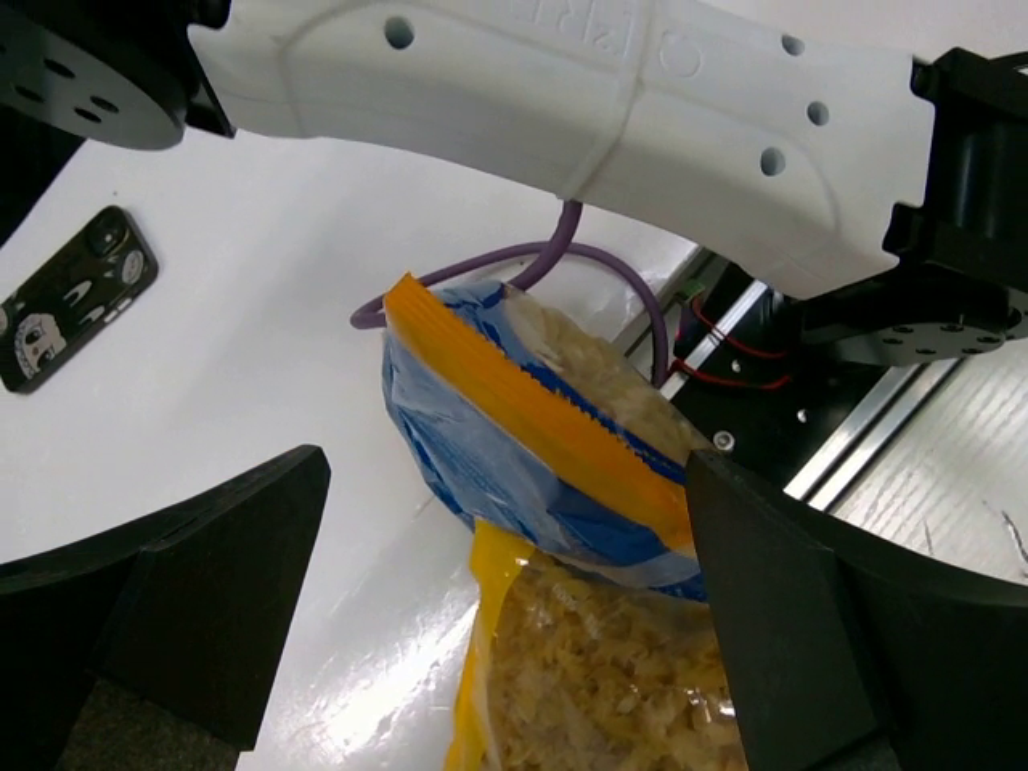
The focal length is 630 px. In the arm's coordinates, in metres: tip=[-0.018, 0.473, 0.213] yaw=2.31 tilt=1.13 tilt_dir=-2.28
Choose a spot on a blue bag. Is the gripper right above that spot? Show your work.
Blue bag: pixel (518, 421)
Going straight down, the gripper lands at: (528, 470)
Error right in the image ≈ 0.002 m
Error up in the image ≈ 0.010 m
Image right, in the arm's axes = (cos(yaw), sin(yaw)) = (cos(2.31), sin(2.31)) = (-0.674, 0.739)
Image up, in the arm's axes = (-sin(yaw), cos(yaw)) = (-0.739, -0.674)
Move = error right × image right + error up × image up = 0.002 × (-0.674, 0.739) + 0.010 × (-0.739, -0.674) = (-0.009, -0.005) m
Target = tip + move = (-0.018, 0.473) + (-0.009, -0.005) = (-0.027, 0.468) m
Length of the move = √((-0.009)² + (-0.005)²) = 0.010 m
Lined up (within 0.02 m)? 0.010 < 0.02, so yes
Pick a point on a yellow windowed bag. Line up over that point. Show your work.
Yellow windowed bag: pixel (619, 683)
Going straight down, the gripper lands at: (528, 470)
Error right in the image ≈ 0.006 m
Error up in the image ≈ -0.075 m
Image right, in the arm's axes = (cos(yaw), sin(yaw)) = (cos(2.31), sin(2.31)) = (-0.674, 0.739)
Image up, in the arm's axes = (-sin(yaw), cos(yaw)) = (-0.739, -0.674)
Move = error right × image right + error up × image up = 0.006 × (-0.674, 0.739) + (-0.075) × (-0.739, -0.674) = (0.051, 0.055) m
Target = tip + move = (-0.018, 0.473) + (0.051, 0.055) = (0.033, 0.528) m
Length of the move = √(0.051² + 0.055²) = 0.075 m
Already lined up (within 0.02 m)? 0.075 ≥ 0.02, so no
